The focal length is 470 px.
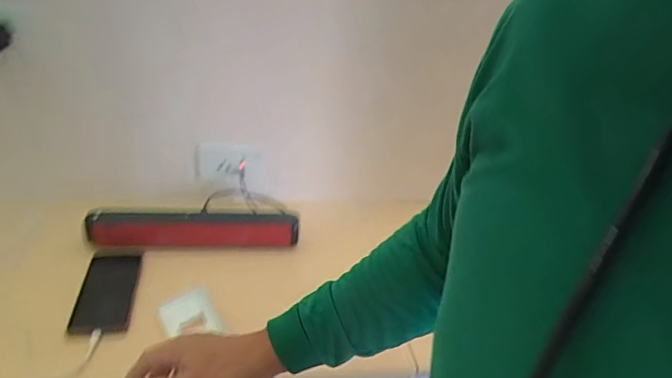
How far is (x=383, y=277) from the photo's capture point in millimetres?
453

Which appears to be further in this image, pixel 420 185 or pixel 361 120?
pixel 420 185

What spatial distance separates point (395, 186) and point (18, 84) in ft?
2.065

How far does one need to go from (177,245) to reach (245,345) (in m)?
0.341

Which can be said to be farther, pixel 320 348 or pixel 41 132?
pixel 41 132

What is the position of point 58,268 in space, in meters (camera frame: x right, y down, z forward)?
(-0.406, 0.116, 0.692)

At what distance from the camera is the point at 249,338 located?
47.6 centimetres

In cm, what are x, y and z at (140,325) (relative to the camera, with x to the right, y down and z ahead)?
(-26.3, 18.4, 63.8)

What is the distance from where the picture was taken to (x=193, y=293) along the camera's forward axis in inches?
26.30

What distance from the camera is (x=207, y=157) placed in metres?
0.829

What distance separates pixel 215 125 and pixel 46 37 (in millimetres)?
263

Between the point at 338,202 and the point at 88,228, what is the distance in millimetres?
421

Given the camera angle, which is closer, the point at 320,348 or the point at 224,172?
the point at 320,348

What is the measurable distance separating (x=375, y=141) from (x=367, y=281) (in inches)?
15.17

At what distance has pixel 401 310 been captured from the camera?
1.497 ft

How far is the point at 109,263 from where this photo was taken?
0.730 meters

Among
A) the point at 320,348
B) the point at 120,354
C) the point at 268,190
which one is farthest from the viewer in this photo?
the point at 268,190

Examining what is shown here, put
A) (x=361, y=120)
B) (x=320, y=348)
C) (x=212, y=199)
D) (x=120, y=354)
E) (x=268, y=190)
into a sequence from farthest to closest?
(x=268, y=190) → (x=212, y=199) → (x=361, y=120) → (x=120, y=354) → (x=320, y=348)

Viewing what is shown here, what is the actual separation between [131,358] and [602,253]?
0.601 metres

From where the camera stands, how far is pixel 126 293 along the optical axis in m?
0.681

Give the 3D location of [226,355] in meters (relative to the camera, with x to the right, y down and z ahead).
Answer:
(-0.109, 0.164, 0.468)

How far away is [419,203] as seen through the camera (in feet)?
3.056

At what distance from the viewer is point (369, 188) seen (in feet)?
2.938
